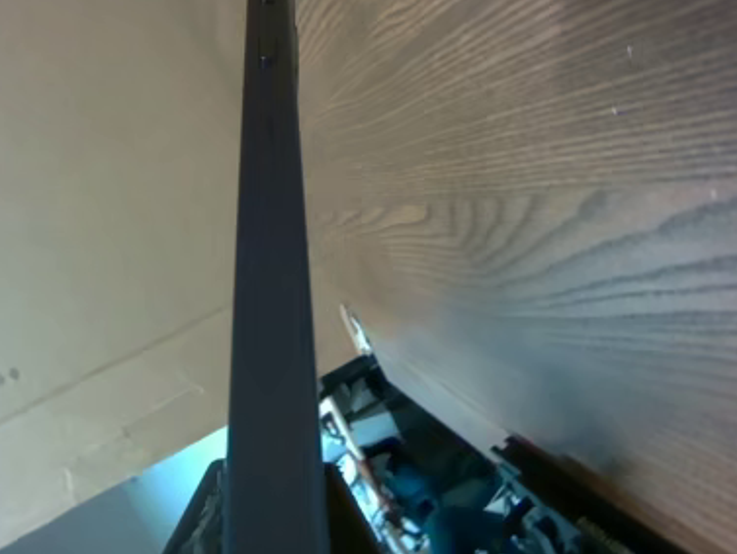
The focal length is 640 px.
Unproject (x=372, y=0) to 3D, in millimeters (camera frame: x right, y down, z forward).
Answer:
(2, -151, 346)

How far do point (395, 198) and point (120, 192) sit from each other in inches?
18.87

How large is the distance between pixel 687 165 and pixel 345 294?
2.210ft

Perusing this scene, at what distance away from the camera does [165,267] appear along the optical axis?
2.712 feet

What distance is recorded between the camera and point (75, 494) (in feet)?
2.64

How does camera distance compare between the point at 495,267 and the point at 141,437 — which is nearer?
the point at 495,267

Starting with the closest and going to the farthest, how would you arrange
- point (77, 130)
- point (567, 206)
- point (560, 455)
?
1. point (567, 206)
2. point (560, 455)
3. point (77, 130)

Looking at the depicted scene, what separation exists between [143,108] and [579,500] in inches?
26.93

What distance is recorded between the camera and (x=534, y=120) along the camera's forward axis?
0.27 metres

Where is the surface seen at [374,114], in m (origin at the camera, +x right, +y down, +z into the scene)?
(0.003, -0.110, 0.430)

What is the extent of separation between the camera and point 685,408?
0.28 metres

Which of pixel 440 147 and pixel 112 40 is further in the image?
pixel 112 40

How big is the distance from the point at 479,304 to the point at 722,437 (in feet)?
0.60

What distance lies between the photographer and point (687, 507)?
1.053 feet

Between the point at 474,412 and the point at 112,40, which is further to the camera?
the point at 112,40

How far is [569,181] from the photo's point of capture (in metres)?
0.27

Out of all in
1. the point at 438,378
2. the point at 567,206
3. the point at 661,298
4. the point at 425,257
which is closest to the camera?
the point at 661,298

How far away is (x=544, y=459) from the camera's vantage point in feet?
1.54

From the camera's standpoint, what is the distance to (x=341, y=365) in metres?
0.92

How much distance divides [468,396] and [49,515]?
59.2 centimetres

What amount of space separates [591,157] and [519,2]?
64 millimetres

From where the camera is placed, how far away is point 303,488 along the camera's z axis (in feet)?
0.20

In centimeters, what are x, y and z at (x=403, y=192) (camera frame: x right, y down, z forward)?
(2.4, -6.0, 45.7)
